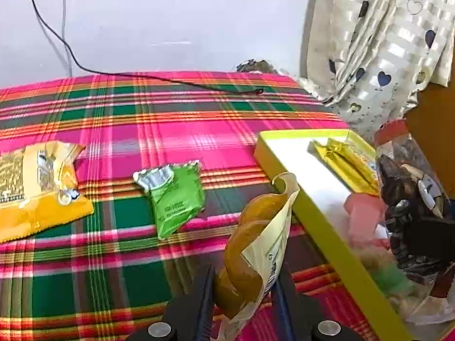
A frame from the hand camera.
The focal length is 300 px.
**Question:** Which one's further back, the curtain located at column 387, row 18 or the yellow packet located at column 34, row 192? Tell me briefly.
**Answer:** The curtain, it's more distant.

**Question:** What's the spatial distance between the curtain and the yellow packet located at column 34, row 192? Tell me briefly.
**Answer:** I'd say 89.5 centimetres.

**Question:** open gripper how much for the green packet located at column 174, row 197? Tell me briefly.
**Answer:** Around 4.6 centimetres, I'd say.

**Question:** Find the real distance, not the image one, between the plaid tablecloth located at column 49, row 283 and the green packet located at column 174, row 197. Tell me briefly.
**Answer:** About 12.5 centimetres apart.

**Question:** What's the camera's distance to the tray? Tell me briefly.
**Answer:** Close to 25.7 centimetres.

